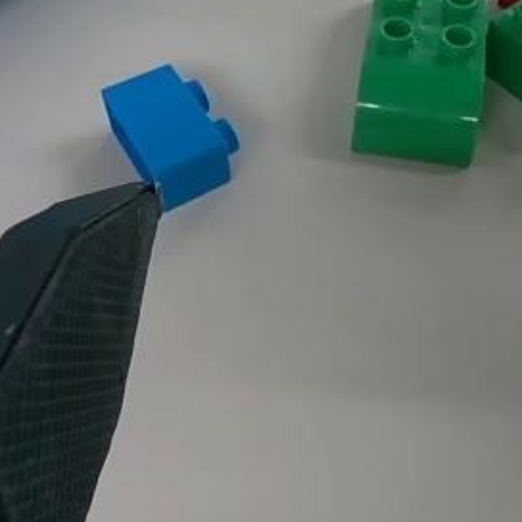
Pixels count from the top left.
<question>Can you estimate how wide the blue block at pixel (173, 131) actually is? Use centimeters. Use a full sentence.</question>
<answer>A grasp on the blue block at pixel (173, 131) requires a jaw opening of about 2.2 cm.</answer>
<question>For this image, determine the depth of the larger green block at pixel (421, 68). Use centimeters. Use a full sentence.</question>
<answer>The distance between the lens and the larger green block at pixel (421, 68) is 19.4 cm.</answer>
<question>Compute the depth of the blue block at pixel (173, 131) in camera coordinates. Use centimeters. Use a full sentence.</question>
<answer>The blue block at pixel (173, 131) is at a depth of 18.3 cm.</answer>
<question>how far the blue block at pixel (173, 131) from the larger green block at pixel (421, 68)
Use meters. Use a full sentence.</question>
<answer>The blue block at pixel (173, 131) and the larger green block at pixel (421, 68) sit about 0.064 m from each other.</answer>
